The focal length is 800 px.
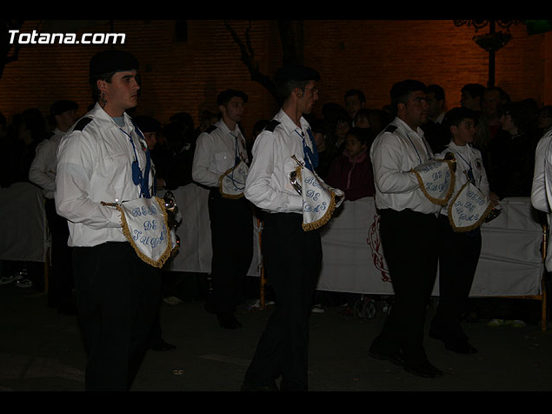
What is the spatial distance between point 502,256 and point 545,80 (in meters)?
12.9

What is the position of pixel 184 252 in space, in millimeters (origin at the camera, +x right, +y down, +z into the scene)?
(-1139, 569, 9923)

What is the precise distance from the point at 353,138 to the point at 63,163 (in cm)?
509

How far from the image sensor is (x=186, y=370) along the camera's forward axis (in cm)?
679

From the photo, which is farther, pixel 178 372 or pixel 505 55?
pixel 505 55

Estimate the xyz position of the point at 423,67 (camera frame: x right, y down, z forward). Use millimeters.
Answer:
(3952, -3732, 21259)

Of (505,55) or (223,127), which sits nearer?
(223,127)

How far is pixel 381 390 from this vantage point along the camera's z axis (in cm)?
619

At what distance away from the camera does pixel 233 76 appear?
77.1 feet

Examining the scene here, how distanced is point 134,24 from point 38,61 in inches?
152

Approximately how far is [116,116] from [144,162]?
317 mm

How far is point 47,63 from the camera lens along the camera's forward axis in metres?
26.0

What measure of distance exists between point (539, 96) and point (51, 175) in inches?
585

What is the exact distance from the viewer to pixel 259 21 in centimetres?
2279

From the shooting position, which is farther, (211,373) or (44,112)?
(44,112)

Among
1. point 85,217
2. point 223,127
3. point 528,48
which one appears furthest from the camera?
point 528,48

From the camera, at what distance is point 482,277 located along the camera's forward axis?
844 cm

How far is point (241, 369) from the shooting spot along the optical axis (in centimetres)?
684

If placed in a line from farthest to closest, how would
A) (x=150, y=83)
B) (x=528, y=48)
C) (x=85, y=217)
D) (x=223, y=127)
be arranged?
(x=150, y=83) → (x=528, y=48) → (x=223, y=127) → (x=85, y=217)

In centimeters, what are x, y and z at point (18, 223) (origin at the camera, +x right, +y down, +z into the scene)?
(-355, 23, 1099)

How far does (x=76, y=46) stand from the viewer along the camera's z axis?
25638 mm

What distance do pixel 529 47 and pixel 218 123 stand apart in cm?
1391

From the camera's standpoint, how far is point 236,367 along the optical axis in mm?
6896
